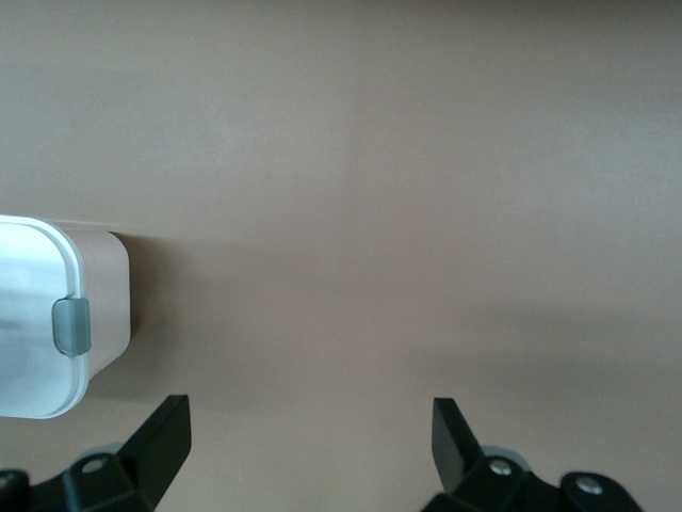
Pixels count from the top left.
the lid lateral side = left
the lid camera distance (centimeters) = 45
